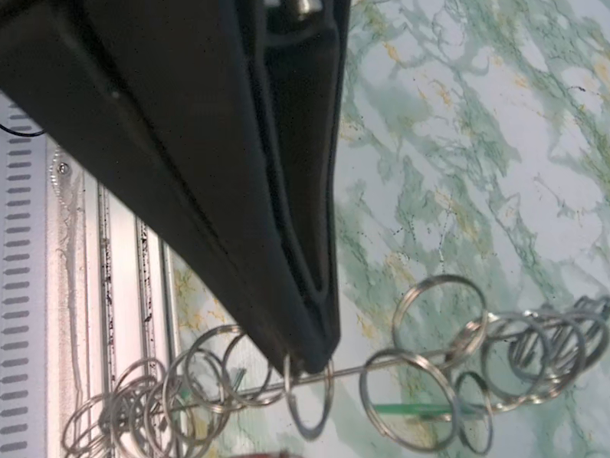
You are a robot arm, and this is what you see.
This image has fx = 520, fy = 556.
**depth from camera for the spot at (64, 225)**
41.6 centimetres

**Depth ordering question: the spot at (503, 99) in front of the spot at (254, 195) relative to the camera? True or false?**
False

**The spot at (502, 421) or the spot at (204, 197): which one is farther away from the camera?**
The spot at (502, 421)

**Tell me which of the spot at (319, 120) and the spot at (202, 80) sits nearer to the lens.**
The spot at (202, 80)

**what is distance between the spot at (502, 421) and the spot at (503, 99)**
30.0 centimetres

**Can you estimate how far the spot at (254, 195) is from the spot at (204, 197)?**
0.9 centimetres

